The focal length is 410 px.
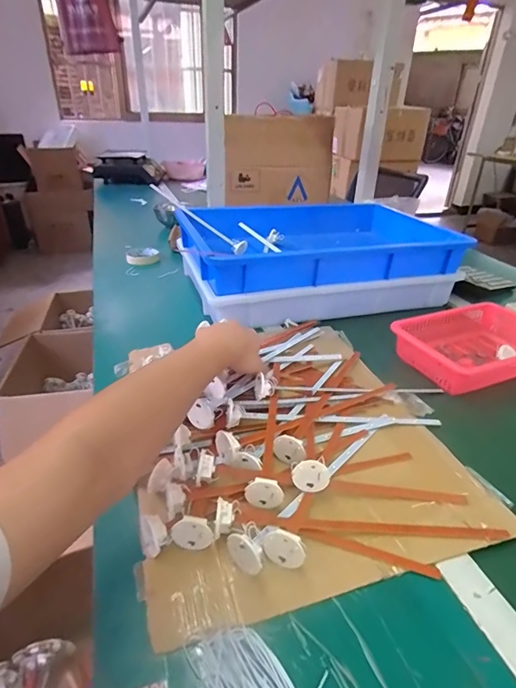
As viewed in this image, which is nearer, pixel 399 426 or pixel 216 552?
pixel 216 552

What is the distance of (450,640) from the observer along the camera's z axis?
0.329 meters

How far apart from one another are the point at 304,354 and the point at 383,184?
157.6 cm

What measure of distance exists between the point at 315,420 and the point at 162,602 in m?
0.269

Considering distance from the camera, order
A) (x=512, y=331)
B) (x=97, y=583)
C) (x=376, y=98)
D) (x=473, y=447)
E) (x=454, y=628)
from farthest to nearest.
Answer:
(x=376, y=98) → (x=512, y=331) → (x=473, y=447) → (x=97, y=583) → (x=454, y=628)

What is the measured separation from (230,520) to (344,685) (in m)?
0.152

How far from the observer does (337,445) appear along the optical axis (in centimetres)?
51.0

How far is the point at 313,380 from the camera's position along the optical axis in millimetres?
623

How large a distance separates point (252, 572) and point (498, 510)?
0.274 m

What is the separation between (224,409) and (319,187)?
1102 millimetres

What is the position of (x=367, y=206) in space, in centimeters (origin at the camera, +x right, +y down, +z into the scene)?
(30.9, -38.9, 115.4)

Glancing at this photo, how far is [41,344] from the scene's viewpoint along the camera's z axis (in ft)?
5.683

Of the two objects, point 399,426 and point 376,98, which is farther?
point 376,98

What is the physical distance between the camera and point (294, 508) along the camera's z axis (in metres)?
0.419

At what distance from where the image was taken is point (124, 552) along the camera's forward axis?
1.288ft

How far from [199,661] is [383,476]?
0.263 metres

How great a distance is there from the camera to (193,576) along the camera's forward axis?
371 millimetres

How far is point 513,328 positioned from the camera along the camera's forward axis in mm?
773

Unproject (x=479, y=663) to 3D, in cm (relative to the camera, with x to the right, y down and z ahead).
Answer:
(17.2, 24.7, 31.6)

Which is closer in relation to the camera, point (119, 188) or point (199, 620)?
point (199, 620)

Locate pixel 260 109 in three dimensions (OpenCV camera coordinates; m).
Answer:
(0.008, -0.731, 1.270)

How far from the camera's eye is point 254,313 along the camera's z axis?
2.475 ft

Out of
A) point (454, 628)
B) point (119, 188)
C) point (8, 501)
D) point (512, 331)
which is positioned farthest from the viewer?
point (119, 188)
